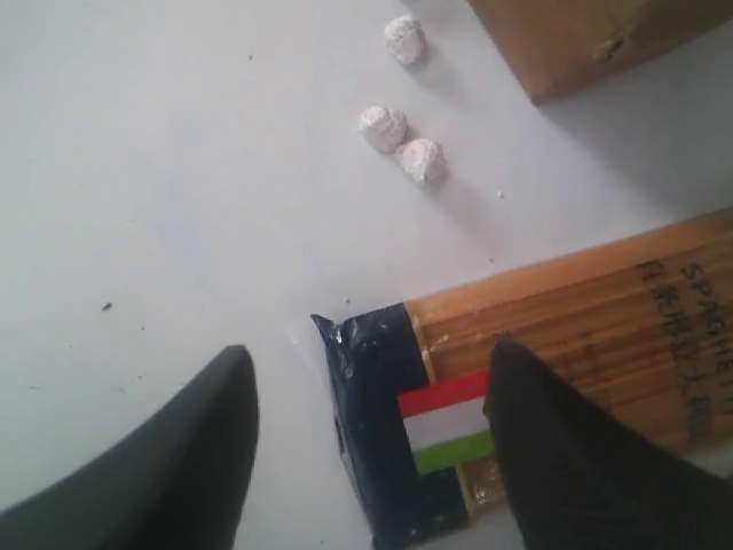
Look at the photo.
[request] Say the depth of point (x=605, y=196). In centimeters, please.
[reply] approx. 25.0 cm
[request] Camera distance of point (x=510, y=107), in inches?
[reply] approx. 10.0 in
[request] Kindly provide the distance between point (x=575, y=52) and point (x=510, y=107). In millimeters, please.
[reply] approx. 52 mm
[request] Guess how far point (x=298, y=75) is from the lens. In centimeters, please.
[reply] approx. 24.9 cm
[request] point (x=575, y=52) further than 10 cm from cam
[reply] yep
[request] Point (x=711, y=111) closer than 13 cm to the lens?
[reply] nope
